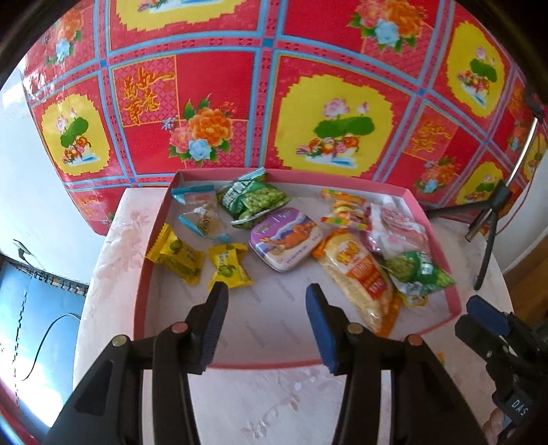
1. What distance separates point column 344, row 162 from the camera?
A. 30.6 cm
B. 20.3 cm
B. 20.3 cm
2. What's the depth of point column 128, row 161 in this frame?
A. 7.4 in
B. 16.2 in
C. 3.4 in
A. 7.4 in
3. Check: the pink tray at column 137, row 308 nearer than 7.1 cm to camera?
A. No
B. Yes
A. No
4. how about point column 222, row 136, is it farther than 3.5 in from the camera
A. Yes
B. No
A. Yes
